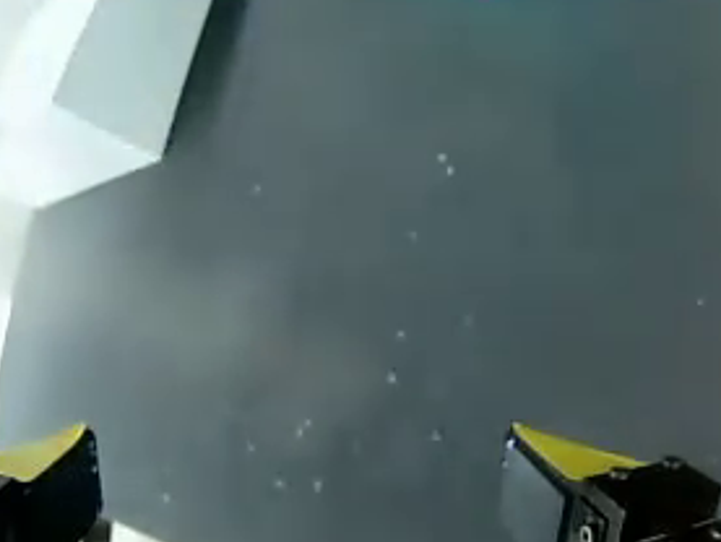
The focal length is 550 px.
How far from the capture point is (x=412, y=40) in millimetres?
383

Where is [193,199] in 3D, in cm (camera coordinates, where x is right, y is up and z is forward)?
(-15.3, 6.6, 49.1)

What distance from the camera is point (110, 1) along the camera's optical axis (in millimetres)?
500

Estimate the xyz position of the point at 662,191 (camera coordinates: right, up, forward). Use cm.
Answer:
(15.3, 3.8, 24.6)

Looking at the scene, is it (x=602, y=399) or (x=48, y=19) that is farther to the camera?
(x=48, y=19)

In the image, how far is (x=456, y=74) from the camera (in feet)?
1.14

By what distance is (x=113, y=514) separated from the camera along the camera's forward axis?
0.43 metres

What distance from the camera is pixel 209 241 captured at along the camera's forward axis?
17.91 inches

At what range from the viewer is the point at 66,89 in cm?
46.3

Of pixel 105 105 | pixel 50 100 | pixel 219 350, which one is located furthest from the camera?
pixel 105 105

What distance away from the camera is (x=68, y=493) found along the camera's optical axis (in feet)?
0.29

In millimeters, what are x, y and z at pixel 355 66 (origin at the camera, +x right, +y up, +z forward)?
(-2, 160, 414)

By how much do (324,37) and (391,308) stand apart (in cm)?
26.0

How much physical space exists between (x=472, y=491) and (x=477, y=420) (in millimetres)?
36

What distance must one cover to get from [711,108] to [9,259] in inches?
67.47

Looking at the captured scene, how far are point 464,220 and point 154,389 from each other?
0.974 feet

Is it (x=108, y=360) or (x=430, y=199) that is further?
(x=108, y=360)

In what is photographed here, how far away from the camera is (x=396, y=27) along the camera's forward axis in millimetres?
397

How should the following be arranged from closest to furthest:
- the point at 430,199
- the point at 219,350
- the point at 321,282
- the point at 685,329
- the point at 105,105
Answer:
the point at 685,329 → the point at 430,199 → the point at 321,282 → the point at 219,350 → the point at 105,105

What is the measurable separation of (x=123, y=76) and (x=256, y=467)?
1.368 feet

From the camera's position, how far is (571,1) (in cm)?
30.8

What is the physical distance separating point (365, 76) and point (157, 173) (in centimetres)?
26.8

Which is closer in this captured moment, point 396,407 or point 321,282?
point 396,407
